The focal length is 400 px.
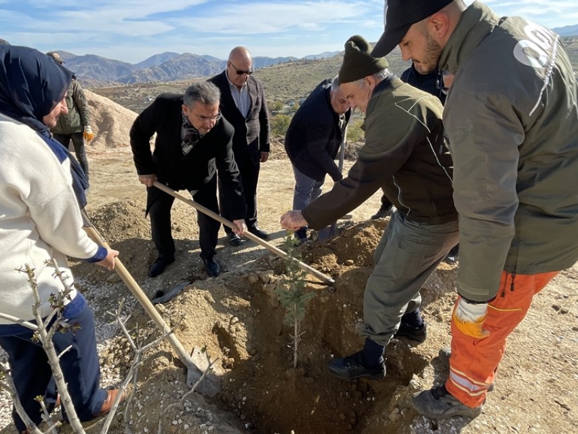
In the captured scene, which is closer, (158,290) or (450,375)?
(450,375)

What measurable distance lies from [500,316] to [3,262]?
2.30 meters

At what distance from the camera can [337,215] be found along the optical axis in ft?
8.29

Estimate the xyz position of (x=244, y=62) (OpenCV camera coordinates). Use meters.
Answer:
(-0.50, -1.74, 4.56)

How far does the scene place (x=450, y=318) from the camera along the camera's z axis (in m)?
3.40

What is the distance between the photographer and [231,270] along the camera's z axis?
4.49 meters

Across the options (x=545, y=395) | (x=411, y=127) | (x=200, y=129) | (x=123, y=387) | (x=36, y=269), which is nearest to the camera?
(x=123, y=387)

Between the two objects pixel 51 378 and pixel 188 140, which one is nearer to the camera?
pixel 51 378

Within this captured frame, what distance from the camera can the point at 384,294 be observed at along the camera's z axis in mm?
2543

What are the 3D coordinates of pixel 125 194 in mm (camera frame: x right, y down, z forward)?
(-3172, -438, 7736)

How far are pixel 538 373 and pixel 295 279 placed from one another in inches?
70.9

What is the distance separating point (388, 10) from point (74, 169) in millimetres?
1608

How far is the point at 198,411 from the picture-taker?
2.49m

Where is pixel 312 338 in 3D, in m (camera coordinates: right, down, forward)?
(0.19, 1.01, 3.37)

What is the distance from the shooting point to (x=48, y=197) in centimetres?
172

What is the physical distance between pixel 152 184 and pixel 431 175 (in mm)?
2816

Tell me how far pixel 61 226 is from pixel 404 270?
1889mm

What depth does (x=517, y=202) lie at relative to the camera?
1.65 metres

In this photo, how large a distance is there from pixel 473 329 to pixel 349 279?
1.53 m

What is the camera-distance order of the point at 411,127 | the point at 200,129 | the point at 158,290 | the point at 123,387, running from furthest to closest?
the point at 158,290, the point at 200,129, the point at 411,127, the point at 123,387

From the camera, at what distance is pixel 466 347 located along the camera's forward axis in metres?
2.14

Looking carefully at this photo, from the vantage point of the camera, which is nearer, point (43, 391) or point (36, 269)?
point (36, 269)

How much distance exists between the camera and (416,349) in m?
3.02
